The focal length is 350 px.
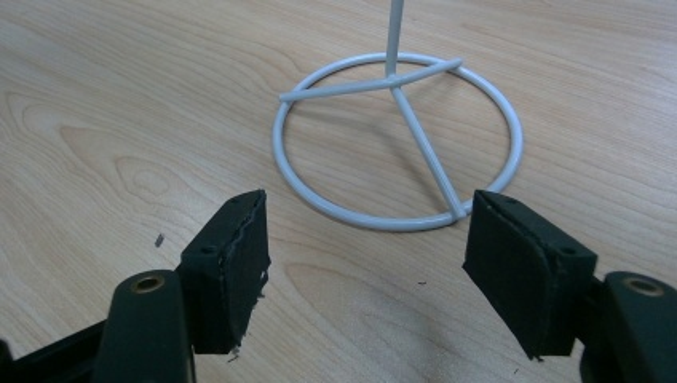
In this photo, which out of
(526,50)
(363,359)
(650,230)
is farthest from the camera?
(526,50)

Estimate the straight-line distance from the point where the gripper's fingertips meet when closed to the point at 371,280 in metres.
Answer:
0.045

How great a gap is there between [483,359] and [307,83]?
0.177 meters

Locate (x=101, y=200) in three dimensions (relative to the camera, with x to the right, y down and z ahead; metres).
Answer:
(-0.124, 0.005, 0.181)

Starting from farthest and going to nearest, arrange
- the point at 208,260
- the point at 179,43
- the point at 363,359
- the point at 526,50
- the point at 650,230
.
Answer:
the point at 179,43, the point at 526,50, the point at 650,230, the point at 363,359, the point at 208,260

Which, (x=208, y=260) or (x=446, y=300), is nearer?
(x=208, y=260)

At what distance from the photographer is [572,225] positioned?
15.4cm

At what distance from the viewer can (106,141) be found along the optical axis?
20.8cm

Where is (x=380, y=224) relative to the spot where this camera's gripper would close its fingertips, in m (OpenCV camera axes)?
(0.011, 0.008, 0.045)

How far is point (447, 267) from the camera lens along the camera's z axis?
14.7 cm

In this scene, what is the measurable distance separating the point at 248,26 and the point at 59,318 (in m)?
0.232

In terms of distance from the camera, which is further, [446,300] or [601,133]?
[601,133]

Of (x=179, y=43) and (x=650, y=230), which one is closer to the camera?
(x=650, y=230)

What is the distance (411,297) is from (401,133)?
0.306 ft

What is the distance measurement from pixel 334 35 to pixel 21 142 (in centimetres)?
21.6

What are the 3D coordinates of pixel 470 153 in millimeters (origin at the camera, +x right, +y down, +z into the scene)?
(70, -20, 182)

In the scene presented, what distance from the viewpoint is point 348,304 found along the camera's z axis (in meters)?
0.140

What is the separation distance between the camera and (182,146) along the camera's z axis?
0.201 metres

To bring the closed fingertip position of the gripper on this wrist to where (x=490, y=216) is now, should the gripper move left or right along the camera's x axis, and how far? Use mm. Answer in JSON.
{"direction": "right", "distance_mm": 31}

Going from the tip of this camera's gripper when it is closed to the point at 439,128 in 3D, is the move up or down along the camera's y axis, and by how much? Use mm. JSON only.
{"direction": "up", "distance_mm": 42}

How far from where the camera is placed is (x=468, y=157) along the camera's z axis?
181mm

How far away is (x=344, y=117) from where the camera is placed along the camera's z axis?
20.5 centimetres

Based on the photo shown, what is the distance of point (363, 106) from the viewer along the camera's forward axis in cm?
21.0

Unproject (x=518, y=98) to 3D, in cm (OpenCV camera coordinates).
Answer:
(10.7, -5.5, 20.5)

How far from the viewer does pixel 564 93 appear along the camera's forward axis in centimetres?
20.5

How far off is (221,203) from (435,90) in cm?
14.3

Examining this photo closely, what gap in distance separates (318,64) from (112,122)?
5.43 inches
